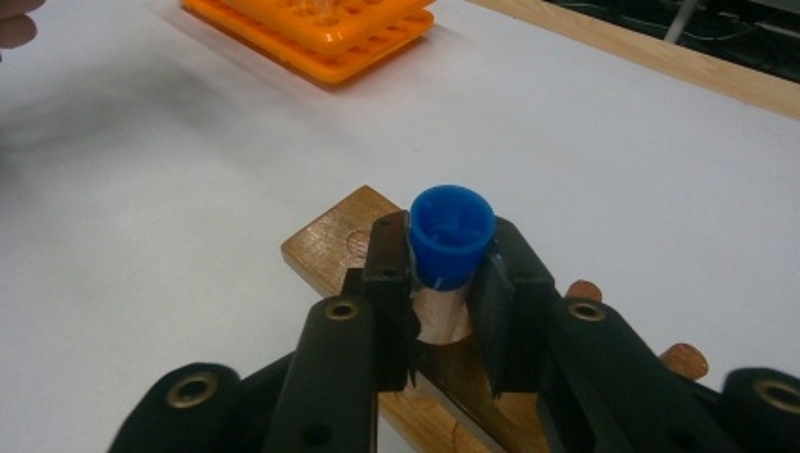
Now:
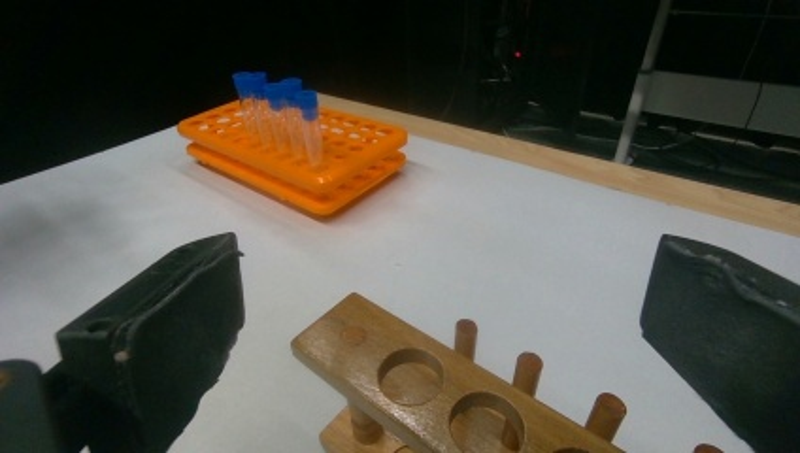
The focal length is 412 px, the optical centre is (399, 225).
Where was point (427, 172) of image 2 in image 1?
[458, 41]
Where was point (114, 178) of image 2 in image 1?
[82, 20]
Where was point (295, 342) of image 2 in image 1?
[287, 246]
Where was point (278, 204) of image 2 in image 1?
[277, 67]
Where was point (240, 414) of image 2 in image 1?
[230, 307]
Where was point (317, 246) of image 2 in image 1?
[322, 121]
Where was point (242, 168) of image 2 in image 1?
[234, 18]
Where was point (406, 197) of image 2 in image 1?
[430, 69]
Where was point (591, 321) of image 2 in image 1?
[636, 236]
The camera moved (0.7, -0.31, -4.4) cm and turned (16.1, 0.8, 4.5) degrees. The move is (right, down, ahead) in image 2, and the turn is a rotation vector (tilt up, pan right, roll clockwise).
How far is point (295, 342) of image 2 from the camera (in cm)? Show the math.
Match in image 1: (287, 246)
Lens distortion: small
Corrected for the turn = (287, 246) rotated by (-16.1, -0.8, -4.5) degrees = (281, 377)
Disparity in y = 377 − 342 = 35 px
Pixels from centre = 377 − 225 = 152 px
Depth = (focal length × move down − pixels from centre × move ahead) ÷ disparity = (412 × (-0.31) − 152 × (-4.4)) ÷ 35 = (-127.72 − (-668.8)) ÷ 35 = 541.08 ÷ 35 = 15.5 cm
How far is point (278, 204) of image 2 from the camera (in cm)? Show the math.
Match in image 1: (277, 67)
Lens distortion: small
Corrected for the turn = (277, 67) rotated by (-16.1, -0.8, -4.5) degrees = (271, 199)
Disparity in x = 271 − 278 = -7 px, too small to triangulate
Estimated depth ≈ 39.7 cm
